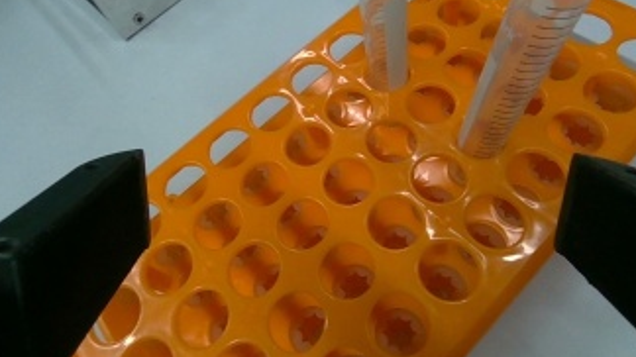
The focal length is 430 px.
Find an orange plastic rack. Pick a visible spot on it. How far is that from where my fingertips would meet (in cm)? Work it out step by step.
Where the fingertips would meet: at (341, 156), depth ≈ 11.2 cm
Orange plastic rack: at (350, 246), depth ≈ 14.3 cm
Ahead = object depth - fingertip depth = 14.3 - 11.2 = 3.1 cm
Right of the fingertips ≈ 0.5 cm
Down from the fingertips ≈ 3.2 cm
Straight-line distance = √(ahead² + right² + down²) = √(3.1² + 0.5² + 3.2²) = 4.5 cm
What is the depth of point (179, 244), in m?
0.154
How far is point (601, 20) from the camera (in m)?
0.190
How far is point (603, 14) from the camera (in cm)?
17.0
